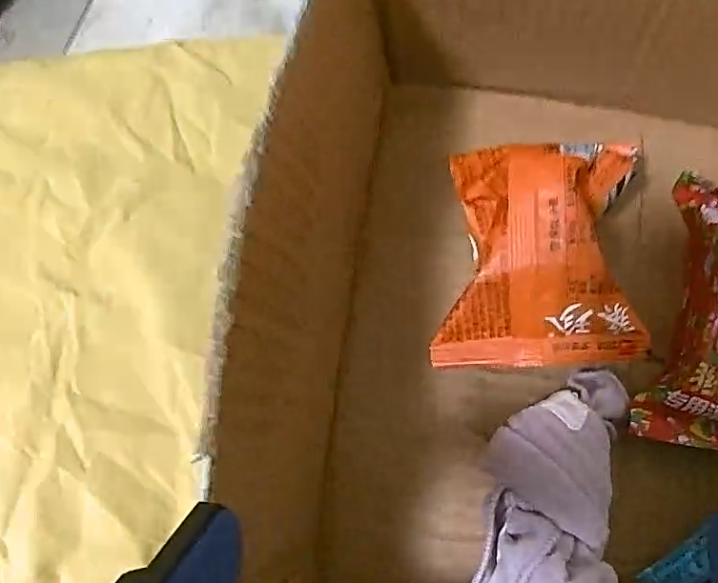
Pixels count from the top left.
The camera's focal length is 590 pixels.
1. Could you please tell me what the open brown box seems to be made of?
Brown cardboard
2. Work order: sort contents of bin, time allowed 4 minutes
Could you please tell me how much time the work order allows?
The work order allows 4 minutes.
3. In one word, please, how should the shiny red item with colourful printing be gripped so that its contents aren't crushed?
Gently
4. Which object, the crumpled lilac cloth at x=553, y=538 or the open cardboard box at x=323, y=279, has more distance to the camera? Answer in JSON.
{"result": "open cardboard box"}
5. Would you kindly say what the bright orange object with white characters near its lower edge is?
A sealed plastic packet
